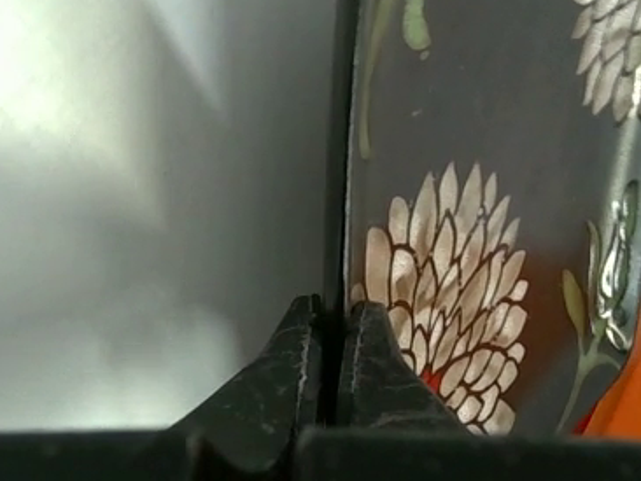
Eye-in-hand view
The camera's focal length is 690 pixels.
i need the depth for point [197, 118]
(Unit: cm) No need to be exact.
13 centimetres.
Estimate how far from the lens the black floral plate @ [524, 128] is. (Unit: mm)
187 millimetres.
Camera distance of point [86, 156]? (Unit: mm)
120 millimetres.
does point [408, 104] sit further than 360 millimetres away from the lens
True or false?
False.
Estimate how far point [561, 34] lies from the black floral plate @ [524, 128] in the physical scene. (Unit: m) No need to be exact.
0.03 metres.
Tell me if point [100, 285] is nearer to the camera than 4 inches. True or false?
False.
